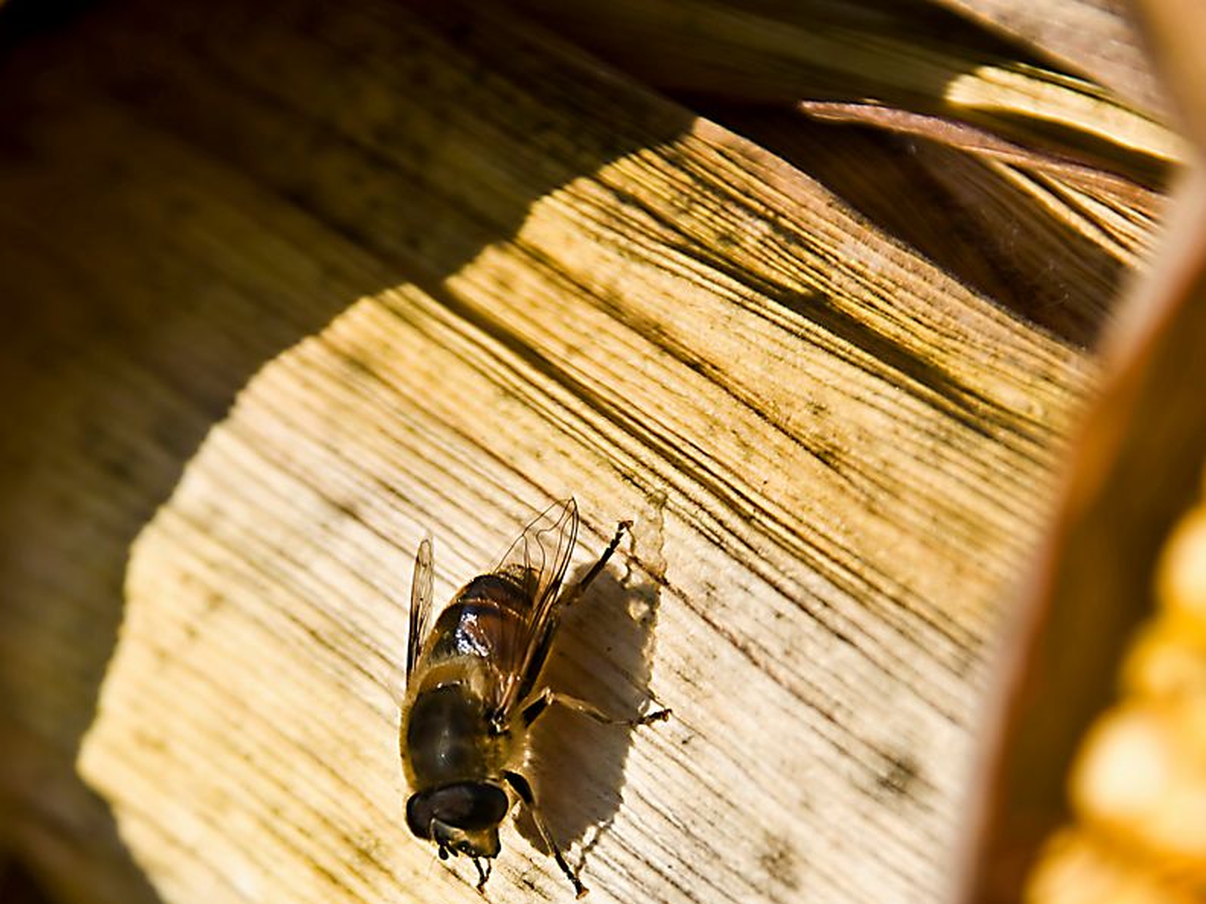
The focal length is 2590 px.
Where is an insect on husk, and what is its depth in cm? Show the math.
Location: (489, 693)
Opposite edges: (443, 860), (541, 513)
Apparent size = √((541 − 443)² + (860 − 513)²) = 361 px
True size ≈ 1.5 cm
Depth = focal length × true size ÷ apparent size = 2590 × 1.5 ÷ 361 = 10.8 cm
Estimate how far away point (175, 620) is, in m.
0.112
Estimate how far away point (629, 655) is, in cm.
10.4
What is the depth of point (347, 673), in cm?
10.8
